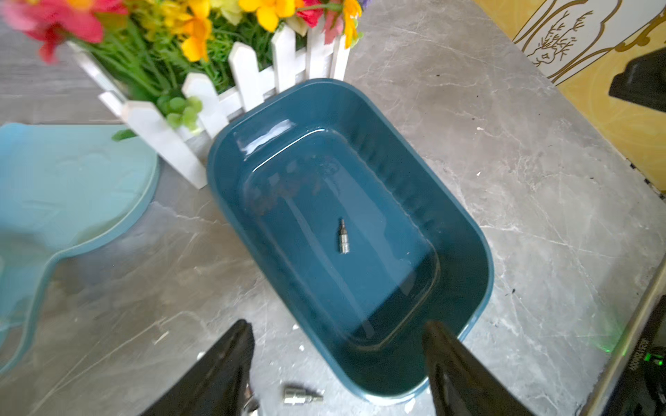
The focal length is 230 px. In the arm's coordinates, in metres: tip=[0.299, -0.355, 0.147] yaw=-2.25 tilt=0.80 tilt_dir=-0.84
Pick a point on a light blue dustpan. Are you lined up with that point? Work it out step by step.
Light blue dustpan: at (77, 181)
Spot straight below the gripper: (311, 305)
Offset right in the image: about -0.228 m
Offset up in the image: about 0.107 m
Image right, in the arm's axes = (cos(yaw), sin(yaw)) = (cos(-2.25), sin(-2.25)) = (-0.628, -0.778)
Image up, in the arm's axes = (-sin(yaw), cos(yaw)) = (0.778, -0.628)
Move = offset right * image right + offset up * image up = -0.228 * (-0.628, -0.778) + 0.107 * (0.778, -0.628) = (0.226, 0.110) m
Goal = tip + move = (0.299, -0.355) + (0.226, 0.110) = (0.525, -0.245) m
Distance to move = sqrt(0.226^2 + 0.110^2) = 0.251 m
Lined up (within 0.02 m)? 0.251 >= 0.02, so no
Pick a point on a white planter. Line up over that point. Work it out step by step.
White planter: at (317, 61)
Spot straight below the gripper: (311, 305)
Offset right in the image: about -0.004 m
Offset up in the image: about 0.206 m
Image right, in the arm's axes = (cos(yaw), sin(yaw)) = (cos(-2.25), sin(-2.25)) = (-0.628, -0.778)
Image up, in the arm's axes = (-sin(yaw), cos(yaw)) = (0.778, -0.628)
Move = offset right * image right + offset up * image up = -0.004 * (-0.628, -0.778) + 0.206 * (0.778, -0.628) = (0.163, -0.126) m
Goal = tip + move = (0.299, -0.355) + (0.163, -0.126) = (0.462, -0.481) m
Distance to move = sqrt(0.163^2 + (-0.126)^2) = 0.206 m
Lined up already (within 0.02 m)? 0.206 >= 0.02, so no
